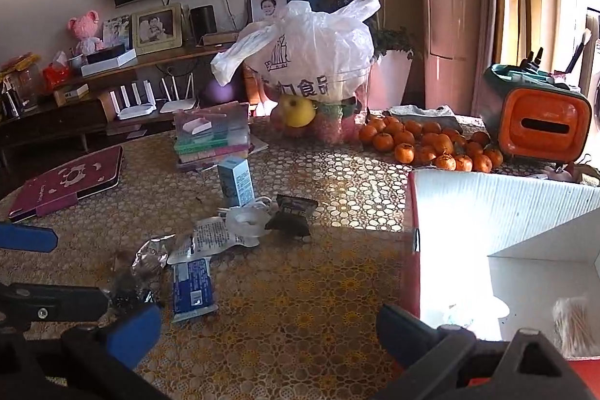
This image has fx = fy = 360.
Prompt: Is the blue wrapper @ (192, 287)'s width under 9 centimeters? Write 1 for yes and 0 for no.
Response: 1

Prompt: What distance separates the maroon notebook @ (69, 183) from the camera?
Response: Approx. 62.4 centimeters

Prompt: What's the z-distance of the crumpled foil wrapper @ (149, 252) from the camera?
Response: Approx. 40.6 centimeters

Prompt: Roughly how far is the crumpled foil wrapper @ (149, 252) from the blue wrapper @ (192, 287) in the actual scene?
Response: Approx. 7.1 centimeters

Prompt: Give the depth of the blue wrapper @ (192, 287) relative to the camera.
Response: Approx. 38.2 centimeters

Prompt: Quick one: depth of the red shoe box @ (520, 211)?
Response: Approx. 32.3 centimeters

